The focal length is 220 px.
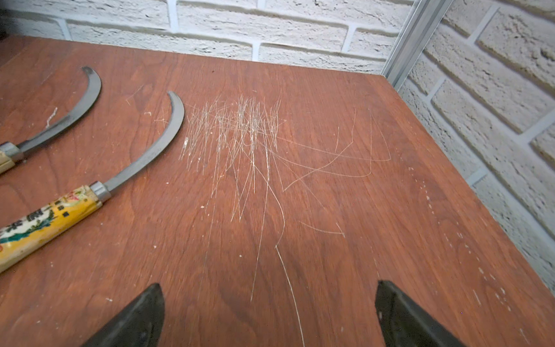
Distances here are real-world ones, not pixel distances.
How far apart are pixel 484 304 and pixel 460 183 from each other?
14.2 cm

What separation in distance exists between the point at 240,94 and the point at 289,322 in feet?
0.861

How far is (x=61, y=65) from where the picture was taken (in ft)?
0.900

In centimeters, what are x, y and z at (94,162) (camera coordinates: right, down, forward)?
(-17.2, -0.9, 19.8)

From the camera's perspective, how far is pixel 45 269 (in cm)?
14.4

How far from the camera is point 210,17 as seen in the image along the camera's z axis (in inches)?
13.17

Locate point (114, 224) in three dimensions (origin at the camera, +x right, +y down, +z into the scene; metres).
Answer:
(-0.130, 0.038, 0.169)

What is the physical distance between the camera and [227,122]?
26.6 centimetres

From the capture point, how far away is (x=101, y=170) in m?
0.195

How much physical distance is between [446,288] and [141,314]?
23.3 cm

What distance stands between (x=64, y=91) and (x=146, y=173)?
159 millimetres

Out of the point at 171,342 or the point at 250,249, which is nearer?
the point at 171,342

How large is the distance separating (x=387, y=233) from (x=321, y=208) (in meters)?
0.068

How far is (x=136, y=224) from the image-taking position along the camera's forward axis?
17.2 centimetres

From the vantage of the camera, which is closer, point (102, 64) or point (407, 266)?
point (407, 266)

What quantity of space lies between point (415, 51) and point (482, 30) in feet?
0.324

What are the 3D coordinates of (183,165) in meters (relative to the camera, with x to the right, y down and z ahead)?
(-0.095, -0.007, 0.215)

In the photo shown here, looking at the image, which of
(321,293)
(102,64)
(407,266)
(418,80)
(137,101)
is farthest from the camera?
(418,80)

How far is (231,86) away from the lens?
0.315 m

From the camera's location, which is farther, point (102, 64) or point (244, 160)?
point (102, 64)

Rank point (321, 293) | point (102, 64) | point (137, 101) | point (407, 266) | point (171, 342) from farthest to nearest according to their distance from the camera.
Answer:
point (102, 64), point (137, 101), point (407, 266), point (321, 293), point (171, 342)

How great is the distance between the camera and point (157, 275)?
0.507ft

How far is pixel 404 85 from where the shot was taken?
1.359 ft
